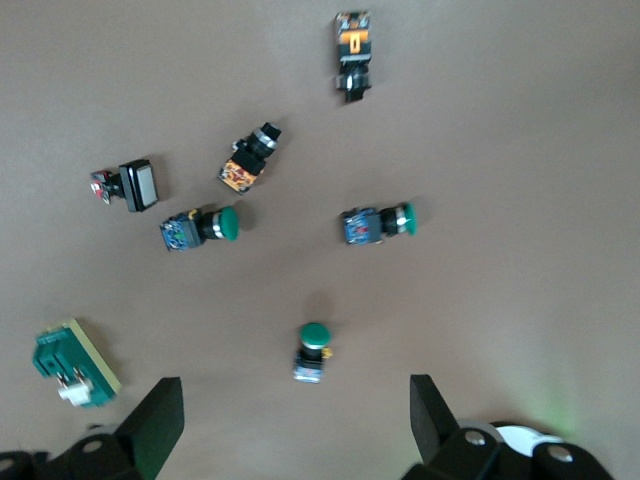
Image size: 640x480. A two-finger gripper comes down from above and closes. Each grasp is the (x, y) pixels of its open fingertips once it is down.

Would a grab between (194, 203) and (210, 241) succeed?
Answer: Yes

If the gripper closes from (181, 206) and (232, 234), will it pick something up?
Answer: No

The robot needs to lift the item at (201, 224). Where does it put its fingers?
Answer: [[195, 198], [209, 246]]

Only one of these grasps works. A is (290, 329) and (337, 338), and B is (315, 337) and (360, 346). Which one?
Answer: A

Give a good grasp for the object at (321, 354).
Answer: [[290, 344], [338, 357]]

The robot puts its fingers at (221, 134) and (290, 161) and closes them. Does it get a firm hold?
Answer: Yes

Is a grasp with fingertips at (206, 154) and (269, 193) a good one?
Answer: Yes

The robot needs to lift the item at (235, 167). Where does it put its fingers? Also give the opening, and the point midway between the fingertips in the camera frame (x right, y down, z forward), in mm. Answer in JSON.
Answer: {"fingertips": [[226, 138], [275, 169]], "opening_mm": 59, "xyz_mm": [-75, -92, 409]}

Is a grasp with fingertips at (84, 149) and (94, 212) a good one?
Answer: No

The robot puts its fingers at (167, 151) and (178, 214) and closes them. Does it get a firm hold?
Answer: No

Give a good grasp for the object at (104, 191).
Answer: [[129, 150], [139, 214]]

